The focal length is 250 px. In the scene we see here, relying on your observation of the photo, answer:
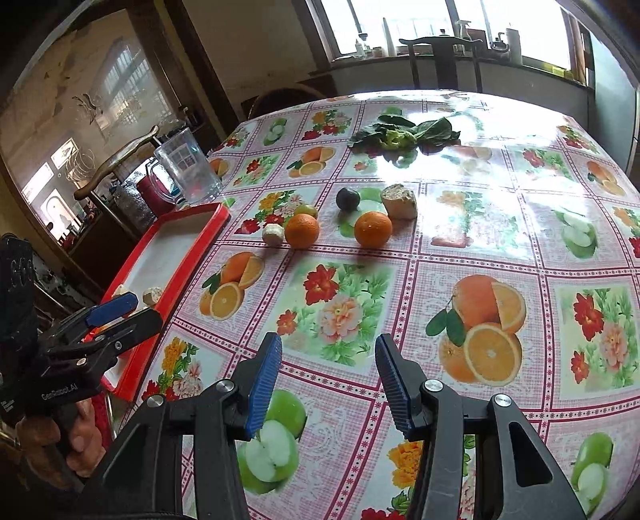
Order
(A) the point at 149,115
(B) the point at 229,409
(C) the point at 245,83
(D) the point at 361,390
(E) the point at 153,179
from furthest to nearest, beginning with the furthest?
(C) the point at 245,83
(A) the point at 149,115
(E) the point at 153,179
(D) the point at 361,390
(B) the point at 229,409

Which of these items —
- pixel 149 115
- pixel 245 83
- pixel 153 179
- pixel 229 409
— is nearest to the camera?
pixel 229 409

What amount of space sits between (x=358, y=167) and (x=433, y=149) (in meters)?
0.117

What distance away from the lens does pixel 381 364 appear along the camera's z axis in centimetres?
10.3

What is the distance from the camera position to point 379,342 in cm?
11.2

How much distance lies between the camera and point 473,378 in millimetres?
133

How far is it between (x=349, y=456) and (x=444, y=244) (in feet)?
0.624

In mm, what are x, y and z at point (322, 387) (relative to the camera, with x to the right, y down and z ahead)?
(-3, 79, 163)

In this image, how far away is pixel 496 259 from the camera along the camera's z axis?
18.0 cm

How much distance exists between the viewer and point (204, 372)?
0.637 ft

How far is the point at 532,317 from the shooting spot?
139 millimetres

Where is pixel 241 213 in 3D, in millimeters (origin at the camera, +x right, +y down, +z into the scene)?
(-127, -93, 347)

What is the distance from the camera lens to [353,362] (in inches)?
6.62

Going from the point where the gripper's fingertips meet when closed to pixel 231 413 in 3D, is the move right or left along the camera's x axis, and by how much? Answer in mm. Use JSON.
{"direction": "left", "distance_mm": 32}

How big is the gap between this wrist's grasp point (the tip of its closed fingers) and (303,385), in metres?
0.061

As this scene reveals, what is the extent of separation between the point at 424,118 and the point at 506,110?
17.7cm

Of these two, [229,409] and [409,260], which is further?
[409,260]

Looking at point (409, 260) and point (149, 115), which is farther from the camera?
point (149, 115)

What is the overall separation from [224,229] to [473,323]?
328mm

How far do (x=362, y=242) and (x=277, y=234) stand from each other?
0.307 ft

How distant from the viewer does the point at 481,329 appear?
5.96 inches

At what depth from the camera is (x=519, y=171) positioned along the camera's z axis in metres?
0.227

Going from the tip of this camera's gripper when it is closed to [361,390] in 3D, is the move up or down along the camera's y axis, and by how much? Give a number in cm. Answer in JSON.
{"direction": "down", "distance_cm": 4.2}

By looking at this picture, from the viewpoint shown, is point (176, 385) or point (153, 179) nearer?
point (176, 385)

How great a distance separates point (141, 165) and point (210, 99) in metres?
1.173

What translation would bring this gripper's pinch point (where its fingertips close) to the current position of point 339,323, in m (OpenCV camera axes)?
(0.009, 0.001, 0.062)

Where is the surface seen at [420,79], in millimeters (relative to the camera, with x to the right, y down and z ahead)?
(523, -1091, 976)
